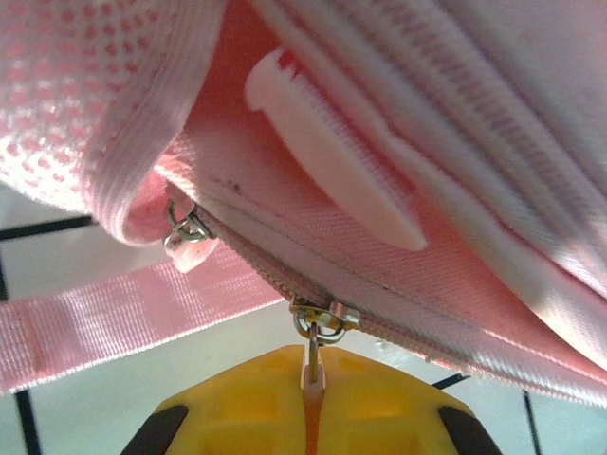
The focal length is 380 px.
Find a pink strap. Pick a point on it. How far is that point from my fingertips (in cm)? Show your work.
Where the fingertips would meet: at (307, 366), depth: about 9.4 cm
Pink strap: at (82, 327), depth: about 11.9 cm
Forward = object depth - fingertip depth = 11.9 - 9.4 = 2.5 cm
Right of the fingertips: about -7.1 cm
Down from the fingertips: about -0.3 cm
Distance = sqrt(forward^2 + right^2 + down^2) = sqrt(2.5^2 + (-7.1)^2 + (-0.3)^2) = 7.5 cm
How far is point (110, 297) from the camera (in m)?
0.123
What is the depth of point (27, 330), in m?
0.114
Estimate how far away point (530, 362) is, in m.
0.076
